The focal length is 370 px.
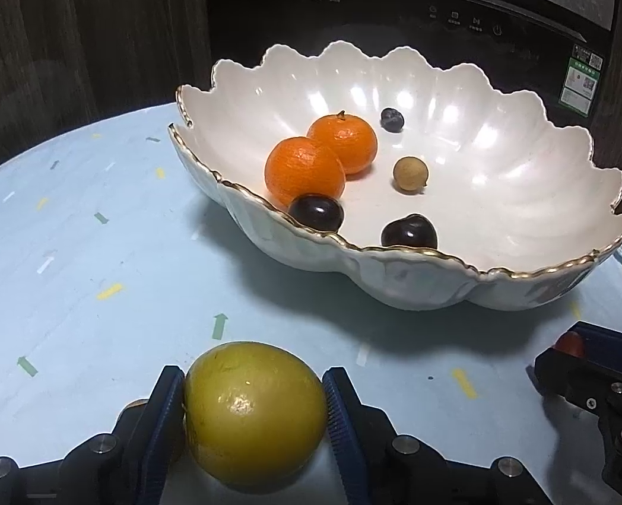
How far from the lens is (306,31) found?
46.1cm

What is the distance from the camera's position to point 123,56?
1.440 feet

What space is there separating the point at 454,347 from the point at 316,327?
0.066m

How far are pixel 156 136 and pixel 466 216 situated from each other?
10.10 inches

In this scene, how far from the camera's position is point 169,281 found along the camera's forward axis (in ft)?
0.568

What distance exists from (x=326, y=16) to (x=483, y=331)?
456 mm

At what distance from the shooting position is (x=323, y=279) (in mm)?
180

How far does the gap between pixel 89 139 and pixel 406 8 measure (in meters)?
0.403

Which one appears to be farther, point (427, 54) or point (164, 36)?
point (164, 36)

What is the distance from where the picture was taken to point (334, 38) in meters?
0.452

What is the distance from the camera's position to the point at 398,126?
0.291 metres

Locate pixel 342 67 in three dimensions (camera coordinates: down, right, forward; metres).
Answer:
(-0.163, 0.033, 0.294)

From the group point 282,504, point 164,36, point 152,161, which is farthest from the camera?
point 164,36

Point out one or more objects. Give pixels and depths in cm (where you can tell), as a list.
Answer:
- small orange-brown fruit [175, 438]
- large yellow-green fruit [255, 417]: 8.5 cm
- appliance [436, 10]: 36.3 cm

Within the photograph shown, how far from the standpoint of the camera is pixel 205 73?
1.901 feet

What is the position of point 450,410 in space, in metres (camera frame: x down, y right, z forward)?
(0.063, 0.060, 0.133)

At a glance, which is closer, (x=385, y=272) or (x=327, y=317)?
(x=385, y=272)

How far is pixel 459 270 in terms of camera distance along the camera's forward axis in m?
0.100
